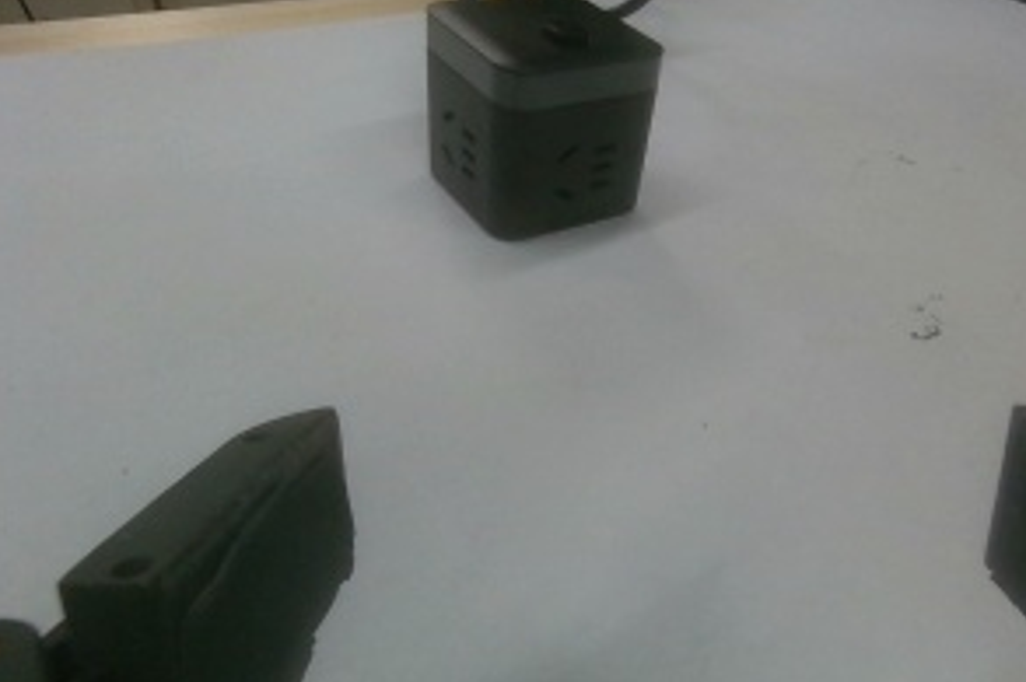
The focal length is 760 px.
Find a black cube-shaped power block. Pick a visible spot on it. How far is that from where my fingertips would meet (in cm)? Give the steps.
Where the fingertips would meet: pixel (660, 446), depth ≈ 11.4 cm
Black cube-shaped power block: pixel (548, 68), depth ≈ 21.5 cm
Forward = object depth − fingertip depth = 21.5 − 11.4 = 10.1 cm
Right of the fingertips ≈ -2.3 cm
Down from the fingertips ≈ -10.1 cm
Total distance = √(forward² + right² + down²) = √(10.1² + (-2.3)² + (-10.1)²) = 14.5 cm
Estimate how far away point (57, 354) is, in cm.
18.8
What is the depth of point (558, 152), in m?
0.234
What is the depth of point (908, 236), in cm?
28.7
